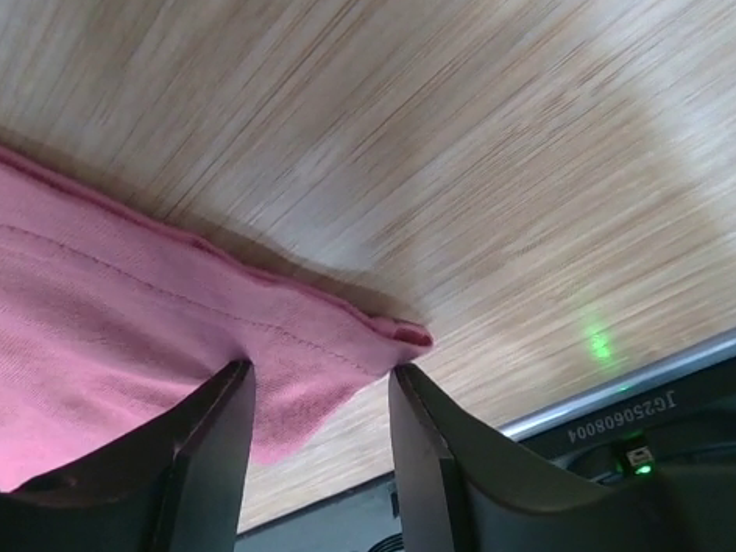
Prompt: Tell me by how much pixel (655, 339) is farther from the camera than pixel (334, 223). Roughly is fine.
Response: Depth difference is 0.05 m.

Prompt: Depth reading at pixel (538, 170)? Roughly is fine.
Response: It's roughly 0.10 m from the lens.

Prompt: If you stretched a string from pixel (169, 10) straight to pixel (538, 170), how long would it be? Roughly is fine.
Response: Best guess: 0.06 m.

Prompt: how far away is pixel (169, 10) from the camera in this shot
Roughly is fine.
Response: It's roughly 0.07 m from the lens.

